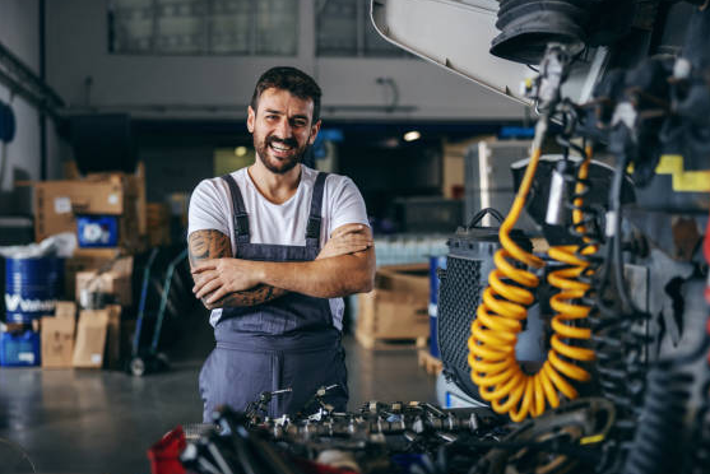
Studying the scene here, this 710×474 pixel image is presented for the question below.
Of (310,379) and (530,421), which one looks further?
(310,379)

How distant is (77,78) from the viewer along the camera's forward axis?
32.0 ft

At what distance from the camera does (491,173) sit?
15.0ft

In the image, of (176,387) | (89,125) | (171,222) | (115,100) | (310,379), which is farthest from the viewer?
(171,222)

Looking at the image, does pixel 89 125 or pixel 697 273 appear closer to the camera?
pixel 697 273

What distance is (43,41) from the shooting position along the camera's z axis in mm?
9442

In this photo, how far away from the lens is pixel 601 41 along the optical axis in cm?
120

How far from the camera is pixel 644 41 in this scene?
1167 mm

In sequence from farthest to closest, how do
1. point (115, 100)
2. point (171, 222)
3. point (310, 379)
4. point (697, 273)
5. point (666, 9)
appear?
point (171, 222) > point (115, 100) > point (310, 379) > point (666, 9) > point (697, 273)

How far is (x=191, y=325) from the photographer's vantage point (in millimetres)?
7304

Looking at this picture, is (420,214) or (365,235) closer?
(365,235)

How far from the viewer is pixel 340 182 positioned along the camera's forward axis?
1876 millimetres

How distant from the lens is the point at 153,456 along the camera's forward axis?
2.65 ft

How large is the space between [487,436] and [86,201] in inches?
227

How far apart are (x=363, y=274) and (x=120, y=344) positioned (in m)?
4.41

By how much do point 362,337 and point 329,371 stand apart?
438 cm

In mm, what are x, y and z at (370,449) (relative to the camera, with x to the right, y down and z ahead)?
(21, 292, 882)

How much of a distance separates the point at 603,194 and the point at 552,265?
1646mm

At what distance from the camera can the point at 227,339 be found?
5.64 feet

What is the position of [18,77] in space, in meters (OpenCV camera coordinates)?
(-3.88, -1.84, 7.45)

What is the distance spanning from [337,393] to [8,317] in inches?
182

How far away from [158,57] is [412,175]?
7.67 meters

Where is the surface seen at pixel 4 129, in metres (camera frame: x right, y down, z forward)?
(-3.62, -1.11, 6.67)
